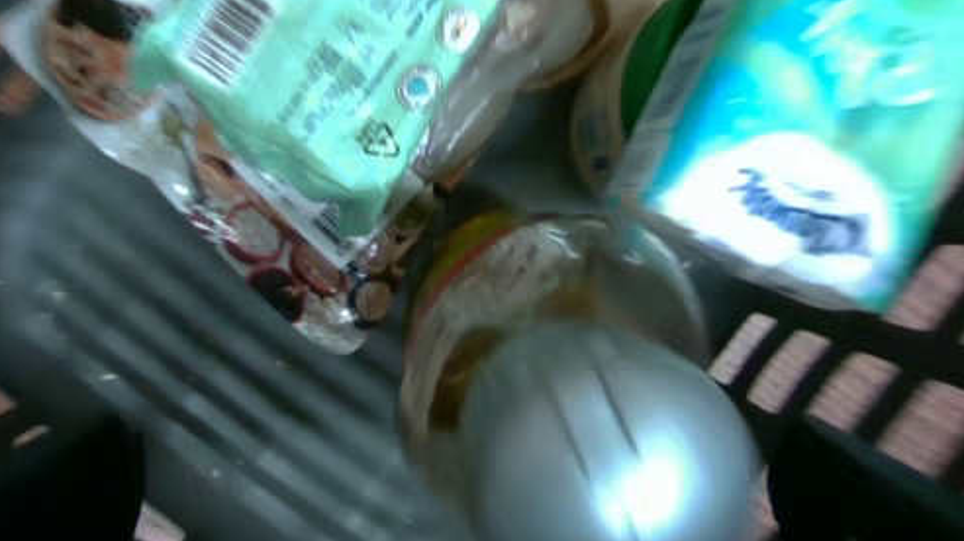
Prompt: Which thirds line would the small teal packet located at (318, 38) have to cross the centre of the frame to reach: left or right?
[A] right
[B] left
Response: A

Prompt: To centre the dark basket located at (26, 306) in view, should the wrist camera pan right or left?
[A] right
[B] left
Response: B

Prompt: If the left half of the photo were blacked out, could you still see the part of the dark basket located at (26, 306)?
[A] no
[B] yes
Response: A

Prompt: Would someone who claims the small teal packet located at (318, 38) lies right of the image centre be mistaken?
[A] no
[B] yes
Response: B

